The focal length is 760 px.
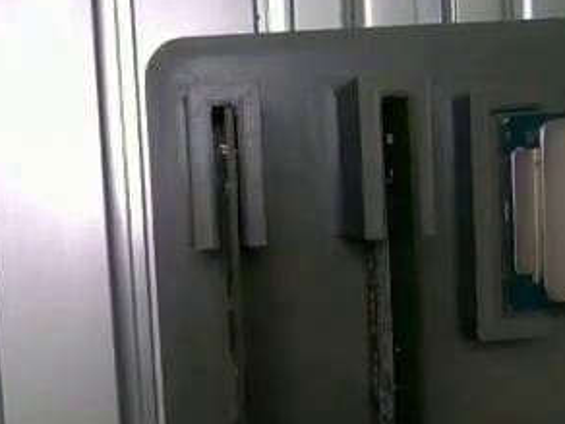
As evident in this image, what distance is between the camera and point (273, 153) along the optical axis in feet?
0.60

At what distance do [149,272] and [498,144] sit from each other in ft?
0.29

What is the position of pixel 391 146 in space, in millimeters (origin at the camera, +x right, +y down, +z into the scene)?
(23, -14, 170)

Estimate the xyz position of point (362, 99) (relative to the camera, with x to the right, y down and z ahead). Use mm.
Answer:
(16, -24, 168)

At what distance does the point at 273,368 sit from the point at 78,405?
0.05 metres

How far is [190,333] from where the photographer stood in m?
0.18

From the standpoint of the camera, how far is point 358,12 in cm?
19.7

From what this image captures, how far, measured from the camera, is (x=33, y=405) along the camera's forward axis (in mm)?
184

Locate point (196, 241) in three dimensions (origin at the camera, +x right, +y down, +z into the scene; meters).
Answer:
(-0.019, 0.006, 0.164)

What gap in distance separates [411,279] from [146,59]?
3.25 inches

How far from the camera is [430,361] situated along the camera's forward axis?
18.8 centimetres

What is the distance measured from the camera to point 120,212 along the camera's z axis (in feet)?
0.62

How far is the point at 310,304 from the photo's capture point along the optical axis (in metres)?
0.18

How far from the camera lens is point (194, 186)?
16.3 centimetres

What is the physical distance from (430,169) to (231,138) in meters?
0.04

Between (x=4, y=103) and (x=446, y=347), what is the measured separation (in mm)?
123

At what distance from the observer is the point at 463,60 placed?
189mm
